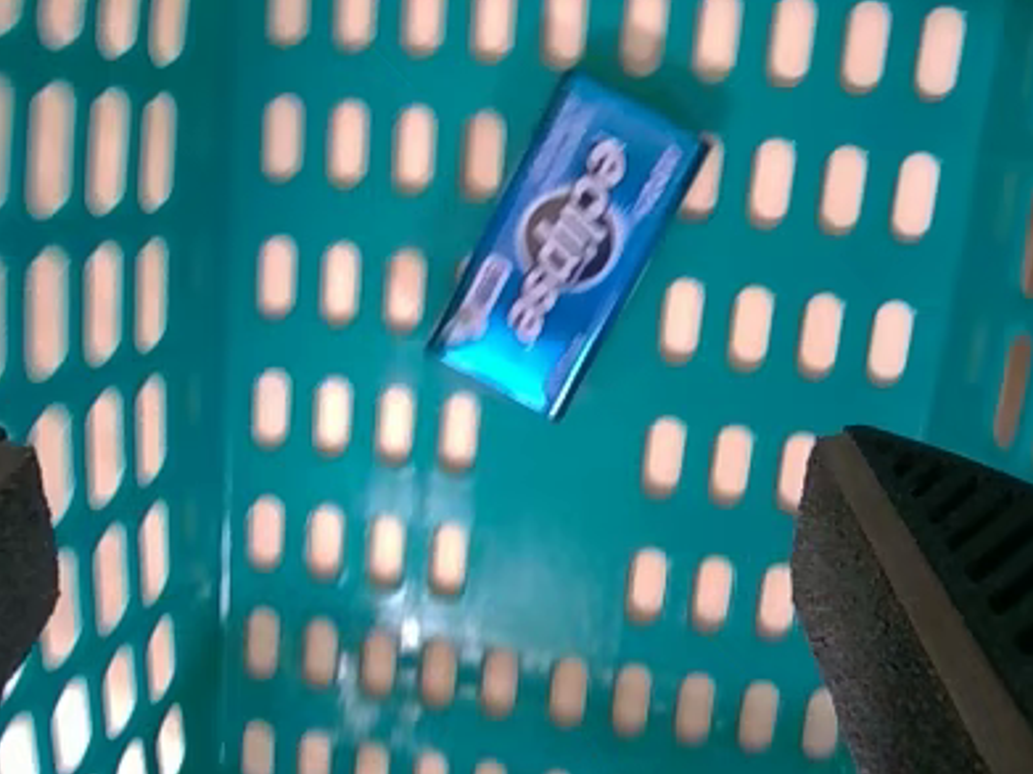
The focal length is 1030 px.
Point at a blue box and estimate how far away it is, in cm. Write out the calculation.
Position in the image: (598, 183)
Endpoints: (490, 388), (638, 107)
Size in the image = √((638 − 490)² + (388 − 107)²) = 318 px
Actual size ≈ 7.6 cm
Distance = focal length × actual size / size in the image = 1030 × 7.6 / 318 = 24.6 cm
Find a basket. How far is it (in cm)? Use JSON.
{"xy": [106, 85], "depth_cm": 22.3}
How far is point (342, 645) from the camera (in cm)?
30.2
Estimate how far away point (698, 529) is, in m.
0.28
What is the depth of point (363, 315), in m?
0.28
